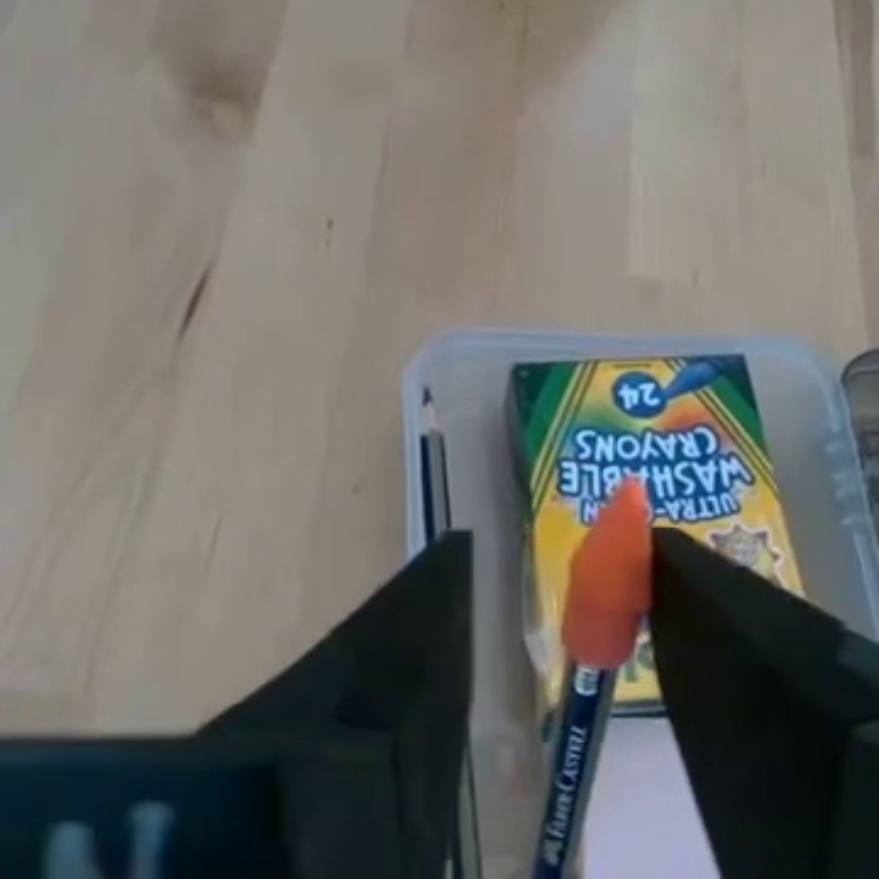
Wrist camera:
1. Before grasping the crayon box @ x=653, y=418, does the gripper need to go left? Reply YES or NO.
NO
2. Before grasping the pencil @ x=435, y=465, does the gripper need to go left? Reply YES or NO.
YES
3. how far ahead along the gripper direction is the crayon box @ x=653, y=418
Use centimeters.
12.1
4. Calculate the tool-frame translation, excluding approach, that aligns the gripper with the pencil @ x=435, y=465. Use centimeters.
left 2.9; down 4.0
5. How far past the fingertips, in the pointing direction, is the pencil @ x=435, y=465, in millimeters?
135
